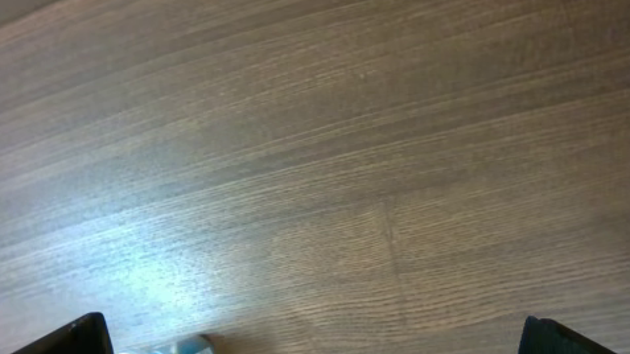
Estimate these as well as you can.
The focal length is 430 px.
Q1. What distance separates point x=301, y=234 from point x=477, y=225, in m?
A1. 0.134 metres

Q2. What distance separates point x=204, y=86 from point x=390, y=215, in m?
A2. 0.199 metres

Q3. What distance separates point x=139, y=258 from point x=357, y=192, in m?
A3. 0.200 metres

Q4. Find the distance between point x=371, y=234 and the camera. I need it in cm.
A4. 32.9 centimetres

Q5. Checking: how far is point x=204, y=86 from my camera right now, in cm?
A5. 38.3 centimetres

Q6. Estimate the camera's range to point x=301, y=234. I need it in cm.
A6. 34.3 centimetres

